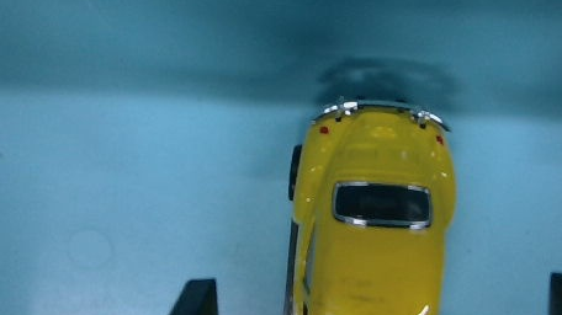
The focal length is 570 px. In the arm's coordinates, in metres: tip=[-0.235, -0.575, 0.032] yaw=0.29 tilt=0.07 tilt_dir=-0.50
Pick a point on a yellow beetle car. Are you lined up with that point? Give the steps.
Yellow beetle car: pixel (366, 270)
Spot straight below the gripper: (381, 294)
Gap right in the picture ≈ -0.007 m
Gap up in the picture ≈ 0.017 m
Picture right, in the arm's axes = (cos(yaw), sin(yaw)) = (cos(0.29), sin(0.29)) = (0.958, 0.286)
Picture up, in the arm's axes = (-sin(yaw), cos(yaw)) = (-0.286, 0.958)
Move = gap right × picture right + gap up × picture up = -0.007 × (0.958, 0.286) + 0.017 × (-0.286, 0.958) = (-0.012, 0.014) m
New position = tip + move = (-0.235, -0.575) + (-0.012, 0.014) = (-0.247, -0.561) m
Distance to move = √((-0.012)² + 0.014²) = 0.018 m
Lined up (within 0.02 m)? 0.018 < 0.02, so yes
